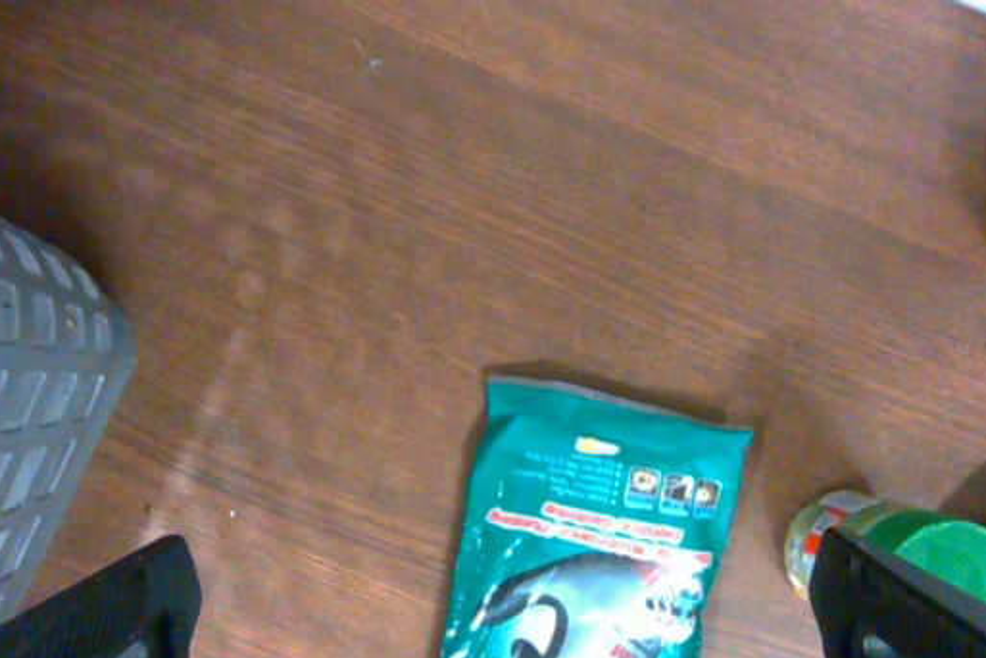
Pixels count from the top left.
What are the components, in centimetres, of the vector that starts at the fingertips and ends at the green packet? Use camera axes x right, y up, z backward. 5.0, -3.0, -21.7
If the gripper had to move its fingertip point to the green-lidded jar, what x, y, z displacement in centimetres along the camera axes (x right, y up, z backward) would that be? 18.0, -4.7, -16.1
